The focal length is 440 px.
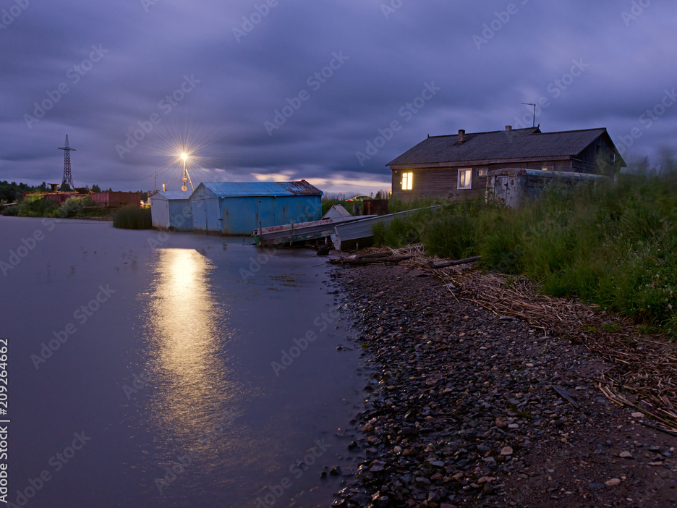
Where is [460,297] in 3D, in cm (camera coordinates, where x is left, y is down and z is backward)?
(-212, 76, -755)

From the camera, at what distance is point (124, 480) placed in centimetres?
374

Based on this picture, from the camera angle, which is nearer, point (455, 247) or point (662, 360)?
point (662, 360)

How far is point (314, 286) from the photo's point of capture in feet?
37.0

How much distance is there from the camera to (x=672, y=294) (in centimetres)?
472

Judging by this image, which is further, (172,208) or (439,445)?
(172,208)

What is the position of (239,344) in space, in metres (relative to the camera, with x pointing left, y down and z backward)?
(1.59, 1.46, -7.06)

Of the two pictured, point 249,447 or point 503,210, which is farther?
point 503,210

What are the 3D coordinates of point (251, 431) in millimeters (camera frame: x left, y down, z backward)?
(860, 1757, -4330)

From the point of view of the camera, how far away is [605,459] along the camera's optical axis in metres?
2.98

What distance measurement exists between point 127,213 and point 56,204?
48.7 m

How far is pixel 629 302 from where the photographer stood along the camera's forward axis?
510cm

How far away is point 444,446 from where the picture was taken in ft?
11.6

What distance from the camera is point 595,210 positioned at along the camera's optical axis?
25.0 feet

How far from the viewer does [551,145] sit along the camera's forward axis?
23337 mm

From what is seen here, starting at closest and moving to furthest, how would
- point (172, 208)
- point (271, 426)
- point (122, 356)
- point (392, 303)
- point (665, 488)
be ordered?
point (665, 488)
point (271, 426)
point (122, 356)
point (392, 303)
point (172, 208)

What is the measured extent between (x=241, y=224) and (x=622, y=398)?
2492cm

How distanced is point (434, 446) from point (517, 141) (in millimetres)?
25111

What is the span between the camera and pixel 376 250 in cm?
1518

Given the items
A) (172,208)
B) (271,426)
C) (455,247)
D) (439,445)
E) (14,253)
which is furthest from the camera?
(172,208)

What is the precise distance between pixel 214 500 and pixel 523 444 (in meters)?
2.44

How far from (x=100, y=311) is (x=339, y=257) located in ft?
24.8

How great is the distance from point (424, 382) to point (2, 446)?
4.36 metres
